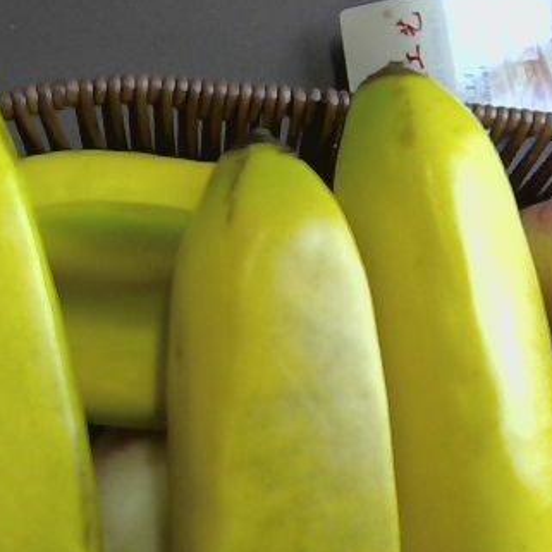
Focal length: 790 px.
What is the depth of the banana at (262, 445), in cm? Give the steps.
True size ~ 3.6 cm
Opposite edges: (168, 448), (388, 443)
Size in pixels = sqrt((388 - 168)**2 + (448 - 443)**2) = 220 px
Depth = focal length * true size / size in pixels = 790 * 3.6 / 220 = 12.9 cm
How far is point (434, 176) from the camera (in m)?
0.160
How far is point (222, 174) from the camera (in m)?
0.136
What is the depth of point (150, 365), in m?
0.149
